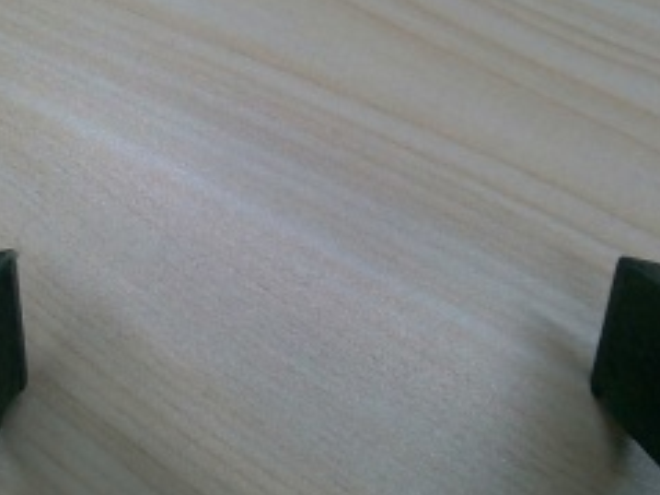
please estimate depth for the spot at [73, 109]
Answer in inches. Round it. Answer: 5 in
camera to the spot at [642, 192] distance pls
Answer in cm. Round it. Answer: 12 cm
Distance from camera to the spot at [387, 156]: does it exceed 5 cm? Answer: Yes
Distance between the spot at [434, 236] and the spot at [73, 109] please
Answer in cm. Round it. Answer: 8 cm
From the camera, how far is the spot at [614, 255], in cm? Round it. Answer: 12 cm
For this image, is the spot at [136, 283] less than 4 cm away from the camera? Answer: No
